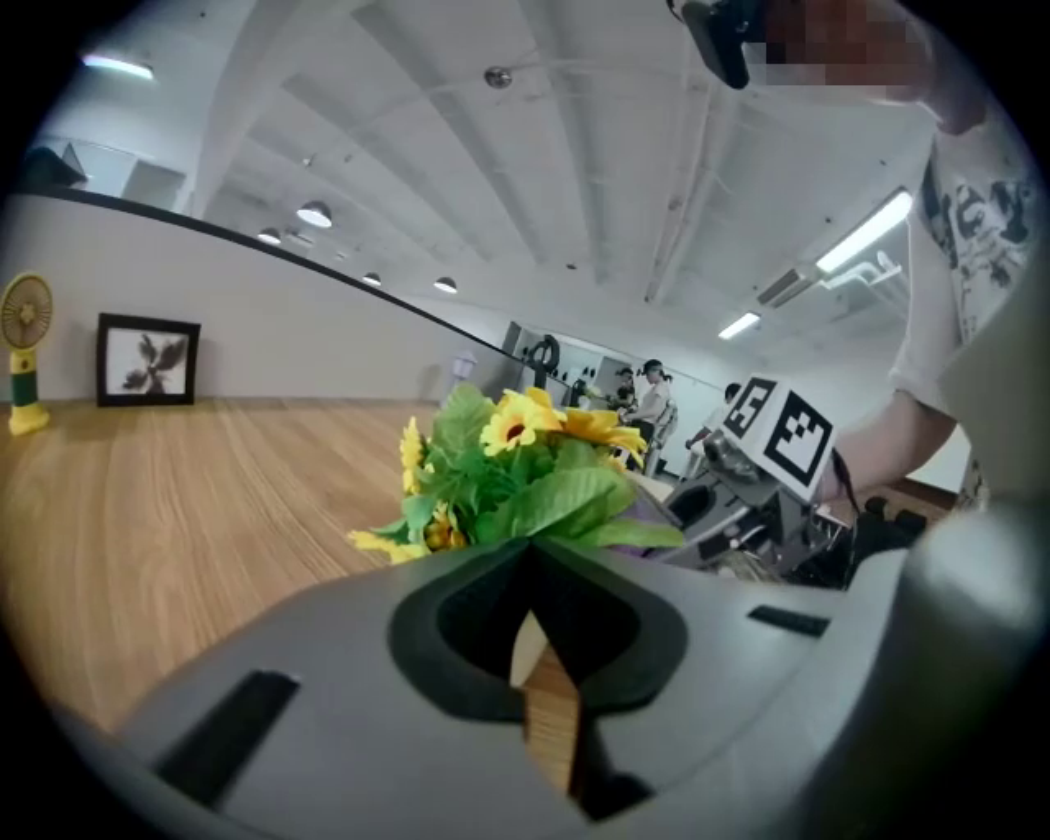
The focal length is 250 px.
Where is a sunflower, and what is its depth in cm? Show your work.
Position in the image: (519, 415)
Edge pixels: (481, 437), (544, 405)
Span in pixels = sqrt((544 - 481)^2 + (437 - 405)^2) = 71 px
Real span ≈ 3.8 cm
Distance = focal length * real span / span in pixels = 250 * 3.8 / 71 = 13.4 cm
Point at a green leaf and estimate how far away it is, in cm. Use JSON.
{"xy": [617, 532], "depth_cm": 11.4}
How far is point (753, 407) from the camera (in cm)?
15.0
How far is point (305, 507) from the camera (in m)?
0.169
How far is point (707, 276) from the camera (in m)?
3.199
